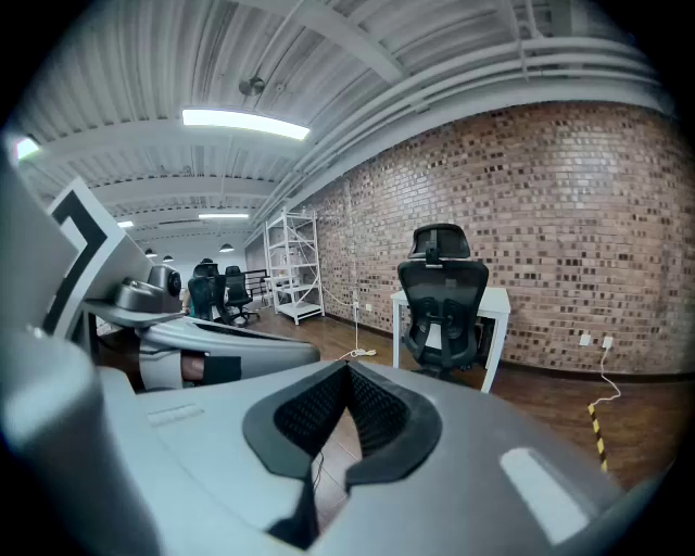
What is the depth value of the spot at pixel (346, 176)? Use meters. Roughly is fine. Just the number.
Answer:
2.2
Point to an office chair. If it isn't there, say none.
Answer:
(443, 300)
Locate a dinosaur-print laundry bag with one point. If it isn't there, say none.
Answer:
none
Estimate how far from the lens the spot at pixel (366, 321) is. Use meters. Roughly is fine. Just the number.
Answer:
2.3
